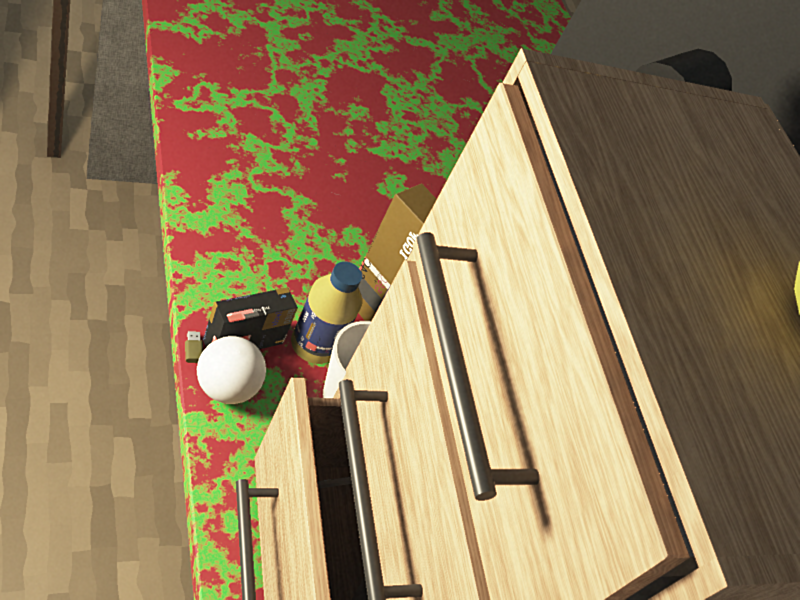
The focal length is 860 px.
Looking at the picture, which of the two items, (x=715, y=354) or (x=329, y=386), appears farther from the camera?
(x=329, y=386)

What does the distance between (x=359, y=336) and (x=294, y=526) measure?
0.859 feet

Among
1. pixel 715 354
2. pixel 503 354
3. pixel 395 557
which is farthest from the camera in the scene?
pixel 395 557

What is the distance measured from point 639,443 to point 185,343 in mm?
614

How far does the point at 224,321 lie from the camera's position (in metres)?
0.84

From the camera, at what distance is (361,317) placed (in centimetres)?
99.3

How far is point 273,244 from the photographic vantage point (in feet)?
3.33

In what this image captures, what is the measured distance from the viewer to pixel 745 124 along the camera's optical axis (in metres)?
0.54

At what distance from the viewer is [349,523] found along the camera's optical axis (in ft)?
2.68

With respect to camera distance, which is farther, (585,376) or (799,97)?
(799,97)

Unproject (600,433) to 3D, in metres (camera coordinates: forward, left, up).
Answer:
(0.379, -0.088, -0.059)

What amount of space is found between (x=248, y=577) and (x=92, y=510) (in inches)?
45.72

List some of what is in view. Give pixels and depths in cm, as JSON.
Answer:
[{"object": "plug", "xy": [193, 347], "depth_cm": 88.2}, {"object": "bottle", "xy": [327, 313], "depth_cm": 86.6}]

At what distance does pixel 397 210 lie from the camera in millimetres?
879

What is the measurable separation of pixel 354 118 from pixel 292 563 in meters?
0.71

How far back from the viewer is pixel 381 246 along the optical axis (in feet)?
3.02

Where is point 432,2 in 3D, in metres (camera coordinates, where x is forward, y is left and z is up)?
(1.466, -0.055, 0.507)

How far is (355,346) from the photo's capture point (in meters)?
0.90
